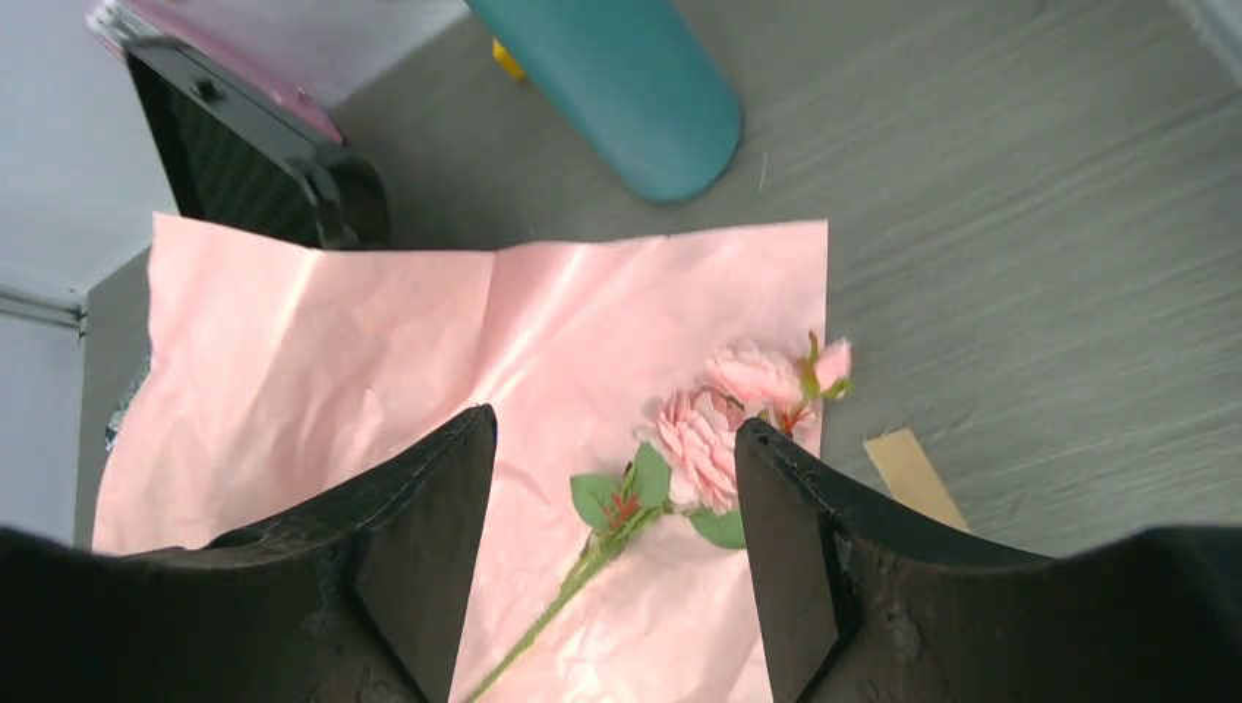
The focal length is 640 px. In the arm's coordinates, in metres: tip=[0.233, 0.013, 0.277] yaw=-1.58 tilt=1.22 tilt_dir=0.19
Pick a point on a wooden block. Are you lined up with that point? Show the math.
Wooden block: at (902, 465)
Where the gripper would land if lowered straight down: (825, 495)
Gap right in the image ≈ 0.044 m
Gap up in the image ≈ 0.015 m
Image right, in the arm's axes = (cos(yaw), sin(yaw)) = (cos(-1.58), sin(-1.58)) = (-0.009, -1.000)
Image up, in the arm's axes = (-sin(yaw), cos(yaw)) = (1.000, -0.009)
Move = gap right × image right + gap up × image up = 0.044 × (-0.009, -1.000) + 0.015 × (1.000, -0.009) = (0.015, -0.044) m
Target = tip + move = (0.233, 0.013) + (0.015, -0.044) = (0.248, -0.031) m
Length of the move = √(0.015² + (-0.044)²) = 0.046 m
Lined up (within 0.02 m)? 0.046 ≥ 0.02, so no
